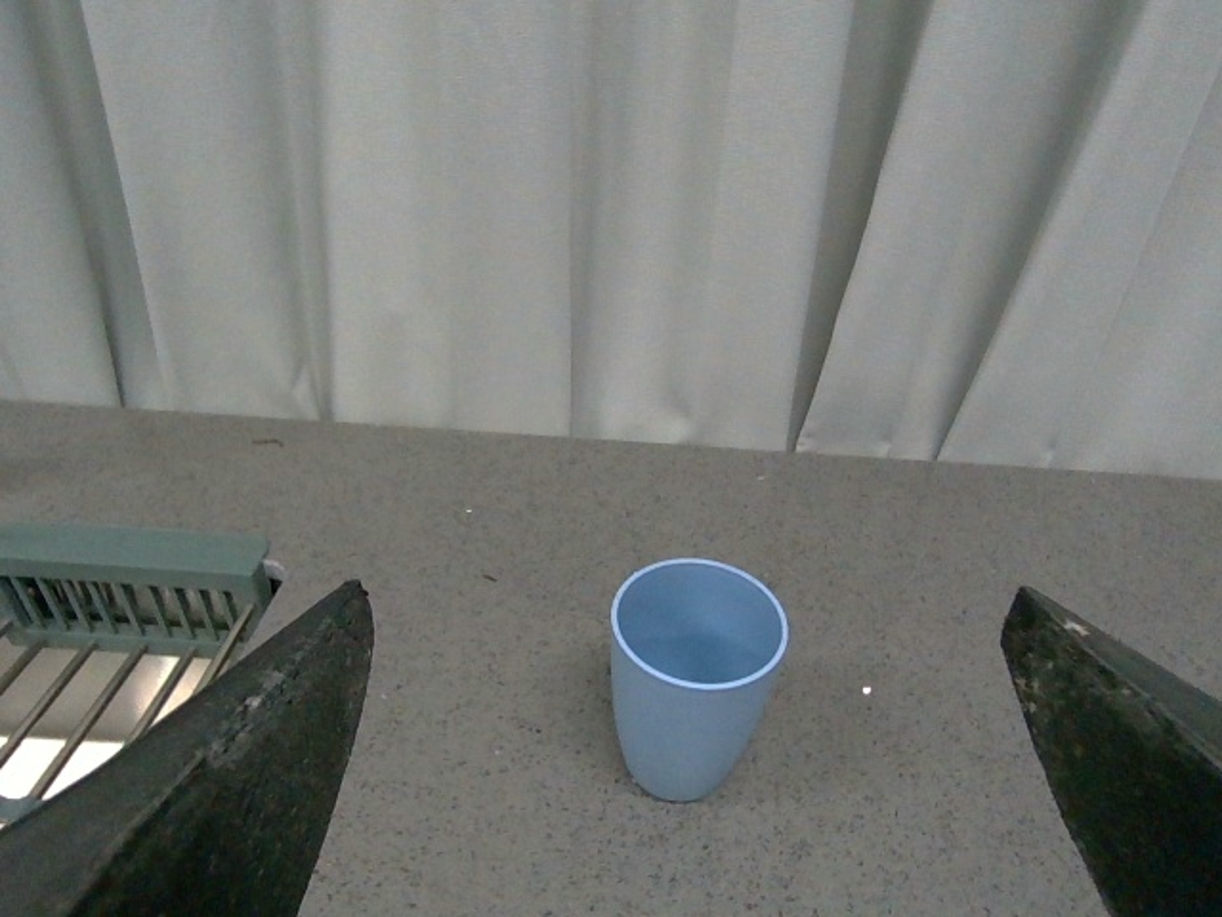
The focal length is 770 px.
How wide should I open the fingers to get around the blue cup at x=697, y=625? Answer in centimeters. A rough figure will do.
7 centimeters
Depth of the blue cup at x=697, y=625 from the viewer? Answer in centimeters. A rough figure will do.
39 centimeters
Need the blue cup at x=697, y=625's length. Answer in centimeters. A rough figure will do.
12 centimeters
